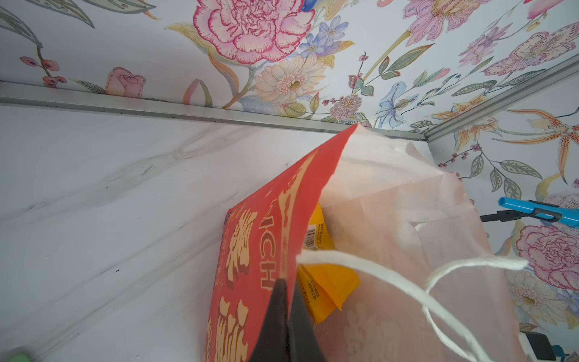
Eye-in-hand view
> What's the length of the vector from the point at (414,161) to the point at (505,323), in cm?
The distance is about 12 centimetres.
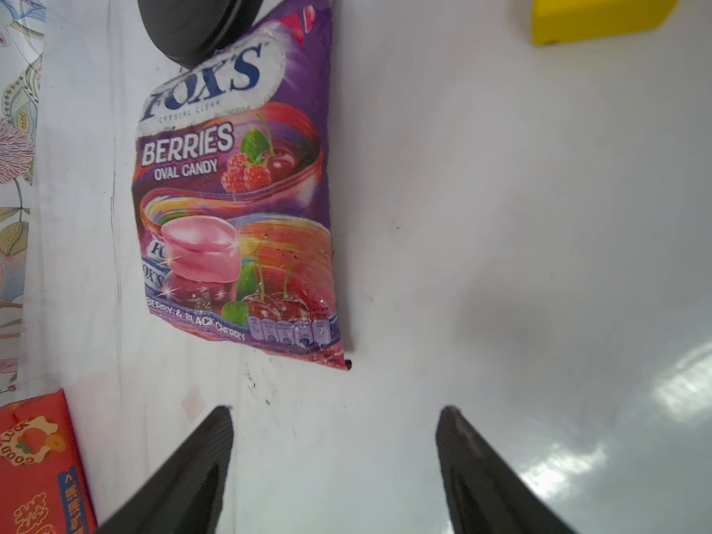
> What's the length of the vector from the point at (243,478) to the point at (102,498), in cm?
The distance is about 32 centimetres.
